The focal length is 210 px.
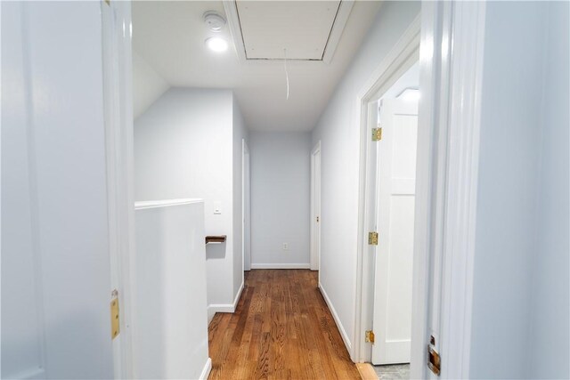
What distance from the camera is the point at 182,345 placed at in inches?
44.4

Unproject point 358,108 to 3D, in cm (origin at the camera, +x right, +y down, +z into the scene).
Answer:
(55, -62, 156)

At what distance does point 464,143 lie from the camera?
17.9 inches

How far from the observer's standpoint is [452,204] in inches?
18.7

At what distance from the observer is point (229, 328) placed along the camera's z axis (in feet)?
6.70

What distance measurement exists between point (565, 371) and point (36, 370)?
0.96 metres

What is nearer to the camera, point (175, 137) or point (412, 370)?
point (412, 370)

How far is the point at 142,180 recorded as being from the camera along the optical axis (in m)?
2.27

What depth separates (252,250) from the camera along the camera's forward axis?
3.66 meters

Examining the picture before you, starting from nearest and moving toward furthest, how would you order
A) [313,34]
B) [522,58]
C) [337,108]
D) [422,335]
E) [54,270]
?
[54,270], [522,58], [422,335], [313,34], [337,108]

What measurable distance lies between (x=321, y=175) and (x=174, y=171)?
183cm

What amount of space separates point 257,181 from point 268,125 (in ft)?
3.21

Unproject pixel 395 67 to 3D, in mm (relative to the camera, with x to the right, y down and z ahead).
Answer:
(601, -666, 1125)

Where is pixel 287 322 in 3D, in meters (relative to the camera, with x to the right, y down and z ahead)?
(0.02, 1.37, 2.14)

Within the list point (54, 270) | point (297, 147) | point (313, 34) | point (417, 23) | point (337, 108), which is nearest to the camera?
point (54, 270)

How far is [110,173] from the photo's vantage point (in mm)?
467

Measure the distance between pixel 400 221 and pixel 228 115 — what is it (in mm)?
1940

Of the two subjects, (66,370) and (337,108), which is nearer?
(66,370)

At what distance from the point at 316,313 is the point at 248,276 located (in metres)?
1.39

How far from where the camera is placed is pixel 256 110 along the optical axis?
2811 millimetres

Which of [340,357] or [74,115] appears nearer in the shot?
[74,115]

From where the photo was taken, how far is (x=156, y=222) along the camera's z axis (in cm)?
91

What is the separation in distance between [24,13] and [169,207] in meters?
0.78
